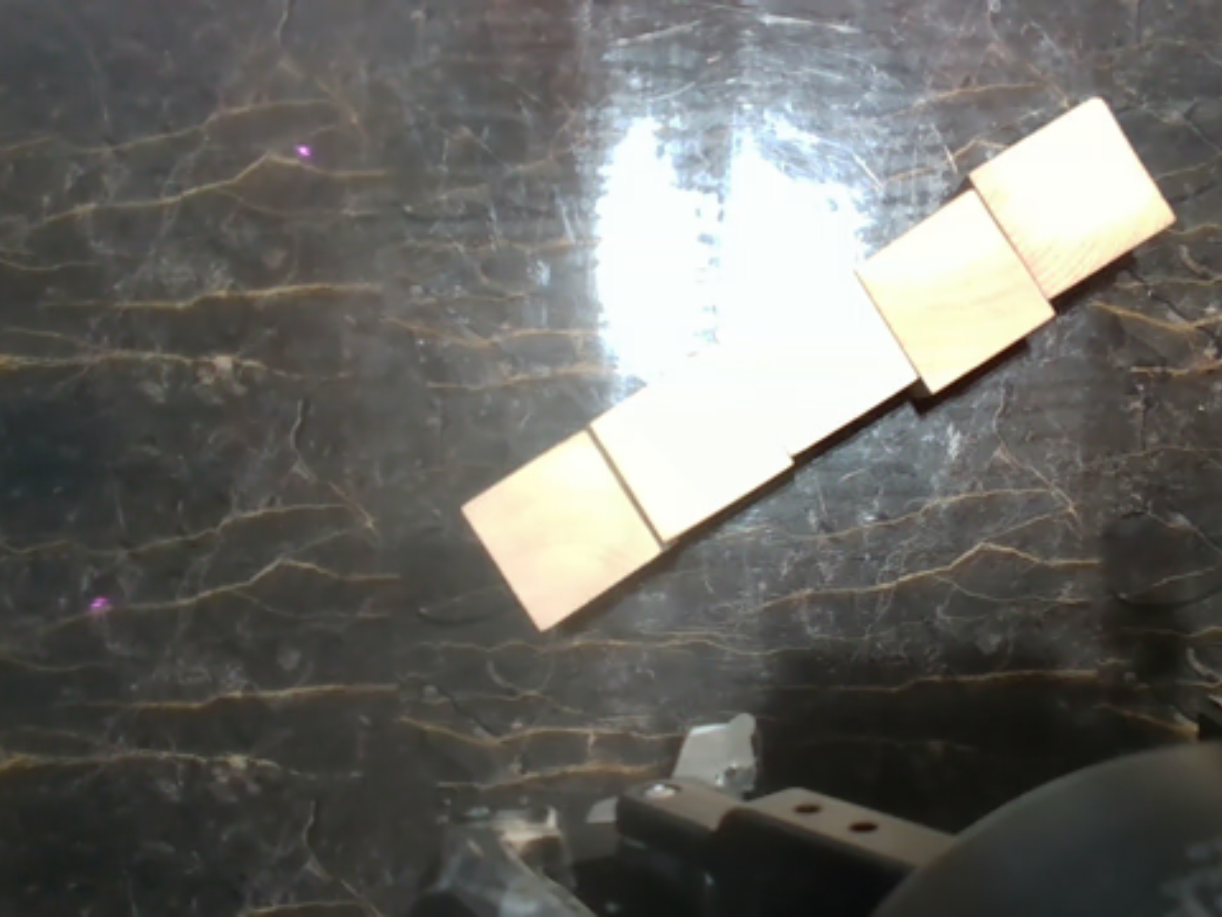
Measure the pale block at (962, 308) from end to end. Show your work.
Actual size ~ 4.8 cm
Edge pixels: (911, 231), (993, 354)
Size in pixels = sqrt((993 - 911)**2 + (354 - 231)**2) = 148 px
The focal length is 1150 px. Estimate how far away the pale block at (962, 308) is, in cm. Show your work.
Distance from the camera = focal length * actual size / size in pixels = 1150 * 4.8 / 148 = 37.3 cm
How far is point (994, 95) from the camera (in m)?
0.42
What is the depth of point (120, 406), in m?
0.42
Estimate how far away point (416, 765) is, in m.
0.43
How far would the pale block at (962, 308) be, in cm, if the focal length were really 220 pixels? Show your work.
Distance from the camera = focal length * actual size / size in pixels = 220 * 4.8 / 148 = 7.1 cm
